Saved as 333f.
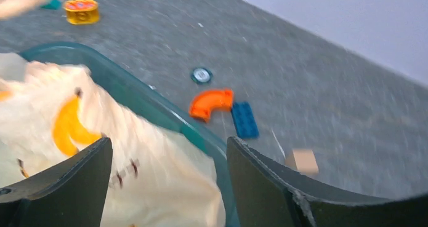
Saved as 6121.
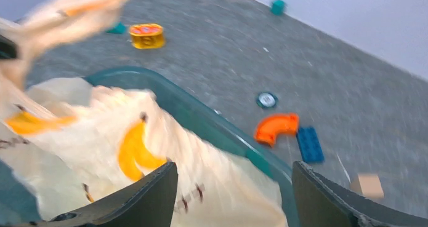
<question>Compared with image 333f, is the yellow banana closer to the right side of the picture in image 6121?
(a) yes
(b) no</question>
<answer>a</answer>
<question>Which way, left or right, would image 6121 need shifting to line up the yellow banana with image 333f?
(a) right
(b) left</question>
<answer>b</answer>
